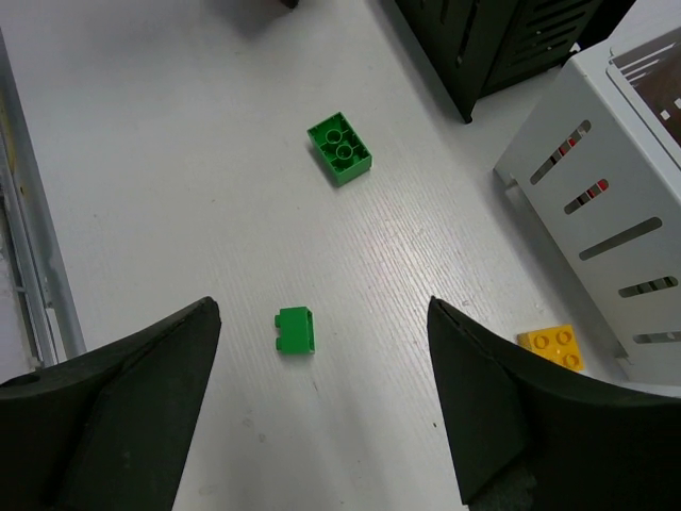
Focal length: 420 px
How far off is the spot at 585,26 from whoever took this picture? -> About 31 centimetres
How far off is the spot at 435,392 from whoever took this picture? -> About 30 centimetres
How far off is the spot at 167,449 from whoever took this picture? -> About 10 centimetres
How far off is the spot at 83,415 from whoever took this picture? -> About 7 centimetres
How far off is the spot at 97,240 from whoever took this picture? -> About 35 centimetres
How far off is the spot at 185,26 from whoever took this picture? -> About 39 centimetres
